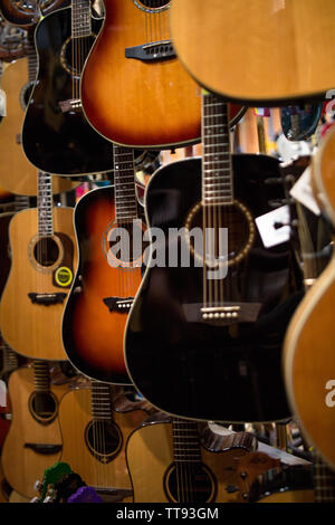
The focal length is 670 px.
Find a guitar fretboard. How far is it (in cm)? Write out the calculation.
Location: (216, 152)
Edge pixels: (213, 95), (218, 204)
Size in pixels = sqrt((218 - 213)^2 + (204 - 95)^2) = 109 px
Real size: about 24.4 cm
Distance from the camera = focal length * real size / size in pixels = 670 * 24.4 / 109 = 150.0 cm
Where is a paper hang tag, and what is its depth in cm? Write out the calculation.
Location: (305, 192)
Edge pixels: (300, 175), (314, 213)
Size in pixels = sqrt((314 - 300)^2 + (213 - 175)^2) = 40 px
Real size: about 8.2 cm
Distance from the camera = focal length * real size / size in pixels = 670 * 8.2 / 40 = 137.3 cm
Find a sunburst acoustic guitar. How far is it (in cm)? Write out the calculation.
Location: (103, 277)
Edge pixels: (94, 378), (116, 145)
Size in pixels = sqrt((116 - 94)^2 + (378 - 145)^2) = 234 px
Real size: about 61.8 cm
Distance from the camera = focal length * real size / size in pixels = 670 * 61.8 / 234 = 176.9 cm
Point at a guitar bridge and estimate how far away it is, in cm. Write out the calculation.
Location: (152, 51)
Edge pixels: (125, 53), (174, 50)
Size in pixels = sqrt((174 - 125)^2 + (53 - 50)^2) = 49 px
Real size: about 12.2 cm
Distance from the camera = focal length * real size / size in pixels = 670 * 12.2 / 49 = 166.8 cm
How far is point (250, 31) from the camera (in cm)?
140.5
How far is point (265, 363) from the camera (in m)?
1.414
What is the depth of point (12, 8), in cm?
213.8
